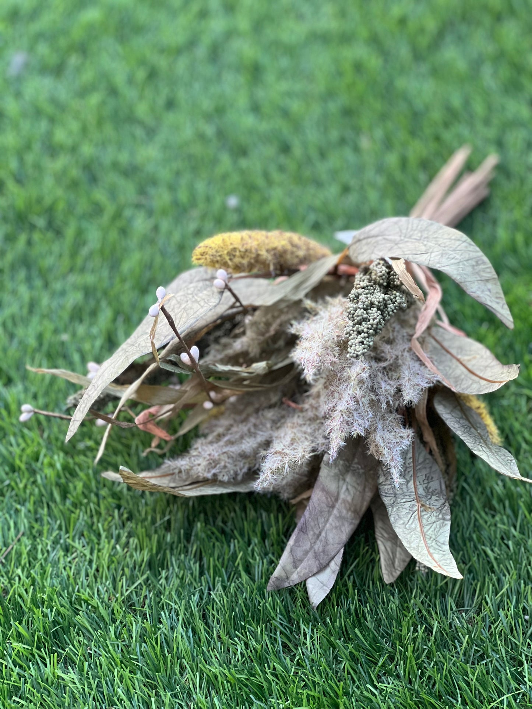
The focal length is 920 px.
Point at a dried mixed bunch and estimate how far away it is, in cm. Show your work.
Pixel: (319, 381)
Endpoints: (24, 420), (510, 325)
Size in pixels = √((510 − 24)² + (420 − 325)²) = 495 px
True size ≈ 31.6 cm
Depth = focal length × true size ÷ size in pixels = 920 × 31.6 ÷ 495 = 58.7 cm
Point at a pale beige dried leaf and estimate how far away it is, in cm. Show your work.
Pixel: (139, 342)
Endpoints: (67, 433), (211, 279)
Size in pixels = √((211 − 67)² + (433 − 279)²) = 211 px
True size ≈ 13.2 cm
Depth = focal length × true size ÷ size in pixels = 920 × 13.2 ÷ 211 = 57.6 cm
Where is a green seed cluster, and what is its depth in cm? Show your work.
Pixel: (372, 305)
Endpoints: (352, 356), (387, 263)
Size in pixels = √((387 − 352)² + (356 − 263)²) = 99 px
True size ≈ 6.0 cm
Depth = focal length × true size ÷ size in pixels = 920 × 6.0 ÷ 99 = 55.8 cm
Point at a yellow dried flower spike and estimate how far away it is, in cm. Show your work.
Pixel: (257, 251)
Endpoints: (192, 254), (328, 250)
Size in pixels = √((328 − 192)² + (254 − 250)²) = 136 px
True size ≈ 9.2 cm
Depth = focal length × true size ÷ size in pixels = 920 × 9.2 ÷ 136 = 62.2 cm
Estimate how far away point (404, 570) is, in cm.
58.7
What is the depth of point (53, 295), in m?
0.773
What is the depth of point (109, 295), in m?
0.770
